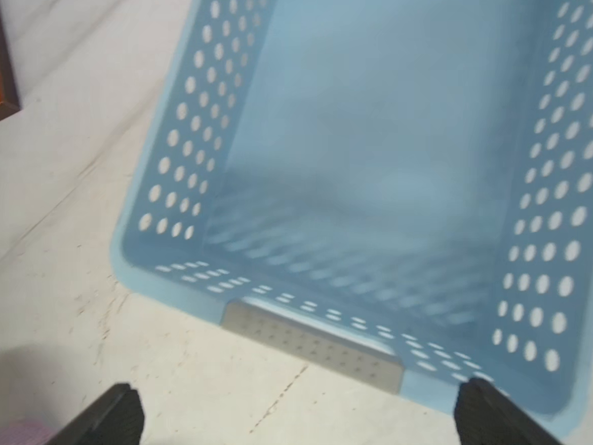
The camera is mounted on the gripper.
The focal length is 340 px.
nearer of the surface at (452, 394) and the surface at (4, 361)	the surface at (452, 394)
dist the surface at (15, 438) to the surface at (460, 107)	14.3 inches
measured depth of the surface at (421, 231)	9.0 inches
